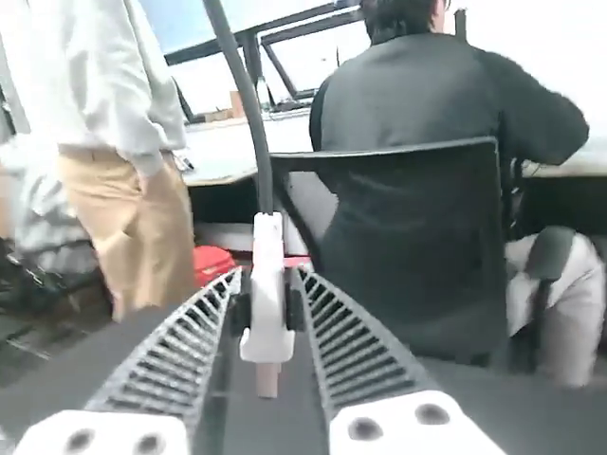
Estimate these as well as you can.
1. how much further back is the spot at [411, 87] compared to the held plug at pixel [266, 323]
Measure in m.
0.589
2. Calculate the distance from the held plug at pixel [266, 323] to the spot at [361, 94]. Measure in m.
0.705
3. How far apart are the spot at [341, 439] and the spot at [409, 99] in real space, point to point (m)?
0.707
4. How far into the scene is the spot at [341, 439], counting from the camera (m)?
0.073
5. What distance is the spot at [363, 231] from the camera at (m)?
0.727
